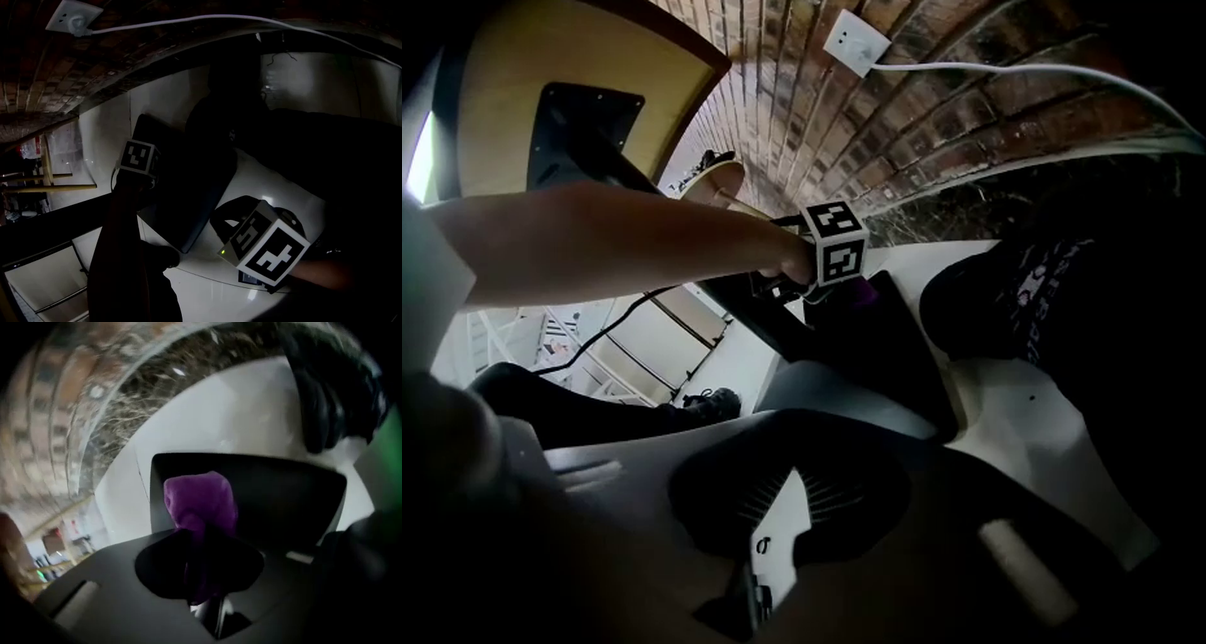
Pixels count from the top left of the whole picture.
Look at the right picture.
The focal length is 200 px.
- In this picture, how far from the camera is the surface at (701, 307)?
- 2.786 m
- Compute the norm of the vector from the surface at (887, 408) to the surface at (704, 283).
- 0.314 m
- Estimate how far the surface at (728, 394) lies from the surface at (829, 386) in the physical scene.
- 0.466 m
